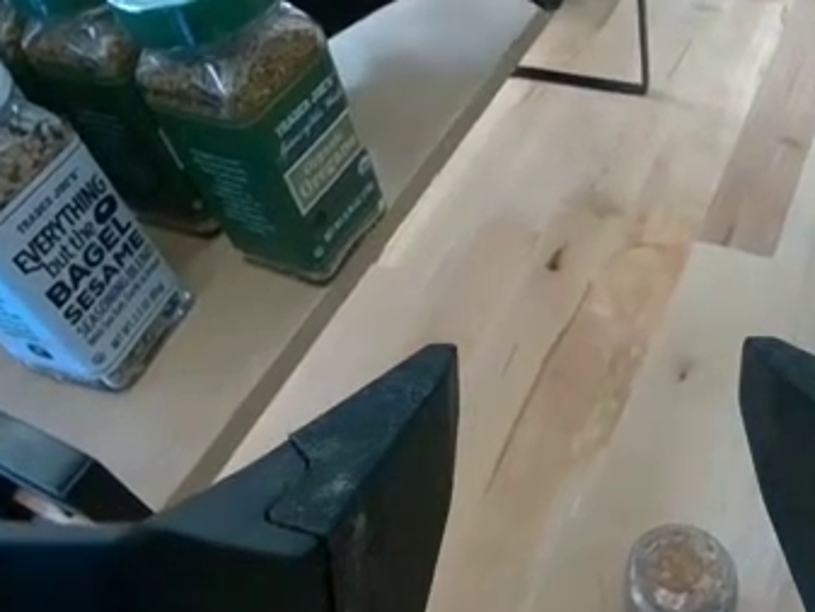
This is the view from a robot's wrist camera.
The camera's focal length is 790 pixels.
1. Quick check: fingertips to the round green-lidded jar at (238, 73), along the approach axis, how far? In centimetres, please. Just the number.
11.6
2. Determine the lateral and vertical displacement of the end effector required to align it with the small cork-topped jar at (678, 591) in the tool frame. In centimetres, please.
right by 4.4, down by 15.0
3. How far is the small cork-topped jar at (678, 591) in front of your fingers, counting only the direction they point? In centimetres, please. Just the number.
11.5
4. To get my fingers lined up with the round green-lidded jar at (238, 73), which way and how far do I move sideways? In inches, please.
left by 3.4
